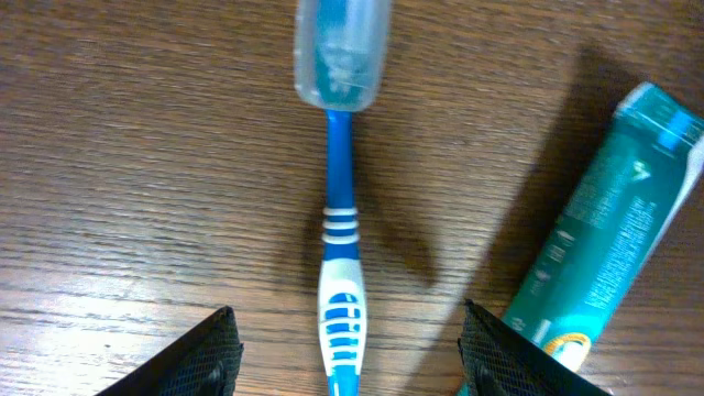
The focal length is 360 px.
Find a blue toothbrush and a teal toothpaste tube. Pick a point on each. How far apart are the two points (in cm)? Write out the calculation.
Blue toothbrush: at (341, 64), depth ≈ 7.6 cm
Teal toothpaste tube: at (641, 176), depth ≈ 8.7 cm
Gap across the image ≈ 7.7 cm
Depth gap = 8.7 - 7.6 = 1.1 cm
Total distance = √(gap across the image² + depth gap²) = √(7.7² + 1.1²) = 7.8 cm
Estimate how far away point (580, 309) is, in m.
0.090
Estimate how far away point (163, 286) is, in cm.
10.9
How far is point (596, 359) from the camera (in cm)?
11.6
